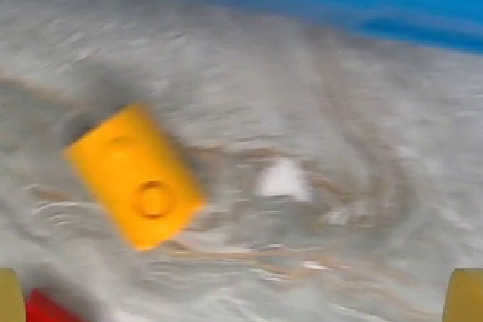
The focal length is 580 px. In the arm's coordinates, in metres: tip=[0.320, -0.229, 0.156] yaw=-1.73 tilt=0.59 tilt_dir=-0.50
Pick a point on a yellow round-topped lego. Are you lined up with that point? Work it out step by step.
Yellow round-topped lego: at (125, 160)
Going straight down, the gripper lands at: (163, 217)
Error right in the picture ≈ -0.013 m
Error up in the picture ≈ 0.020 m
Picture right, in the arm's axes = (cos(yaw), sin(yaw)) = (cos(-1.73), sin(-1.73)) = (-0.159, -0.987)
Picture up, in the arm's axes = (-sin(yaw), cos(yaw)) = (0.987, -0.159)
Move = error right × picture right + error up × picture up = -0.013 × (-0.159, -0.987) + 0.020 × (0.987, -0.159) = (0.022, 0.010) m
Goal = tip + move = (0.320, -0.229) + (0.022, 0.010) = (0.342, -0.219) m
Length of the move = √(0.022² + 0.010²) = 0.024 m
Lined up (within 0.02 m)? 0.024 ≥ 0.02, so no
